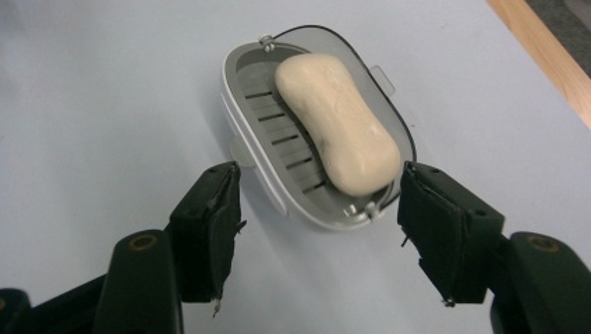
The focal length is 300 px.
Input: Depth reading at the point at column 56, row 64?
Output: 22.5 cm
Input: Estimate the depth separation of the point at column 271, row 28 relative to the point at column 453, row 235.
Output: 17.5 cm
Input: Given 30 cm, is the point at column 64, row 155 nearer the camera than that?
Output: Yes
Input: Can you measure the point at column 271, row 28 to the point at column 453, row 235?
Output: 22.6 cm
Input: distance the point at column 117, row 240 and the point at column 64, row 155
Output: 7.2 cm
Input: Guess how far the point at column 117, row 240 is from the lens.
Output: 19.5 cm
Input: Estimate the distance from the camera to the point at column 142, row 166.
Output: 20.9 cm
